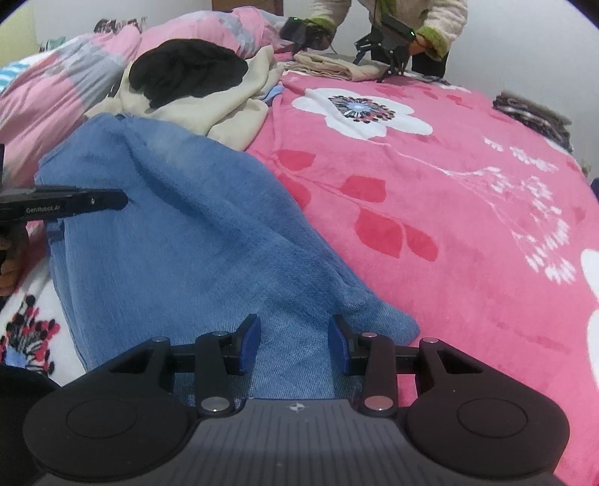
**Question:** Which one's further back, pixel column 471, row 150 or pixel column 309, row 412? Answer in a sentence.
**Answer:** My answer is pixel column 471, row 150.

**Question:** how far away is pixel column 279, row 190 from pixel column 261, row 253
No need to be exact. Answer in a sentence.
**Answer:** My estimate is 7 cm.

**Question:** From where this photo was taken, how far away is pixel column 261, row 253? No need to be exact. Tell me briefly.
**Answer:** About 18 cm from the camera.

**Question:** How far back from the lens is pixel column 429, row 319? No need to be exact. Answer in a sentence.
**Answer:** That's 17 cm.

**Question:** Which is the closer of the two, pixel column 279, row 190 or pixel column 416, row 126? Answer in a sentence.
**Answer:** Pixel column 279, row 190 is nearer.

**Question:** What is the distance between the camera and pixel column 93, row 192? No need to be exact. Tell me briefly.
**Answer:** Around 20 cm.

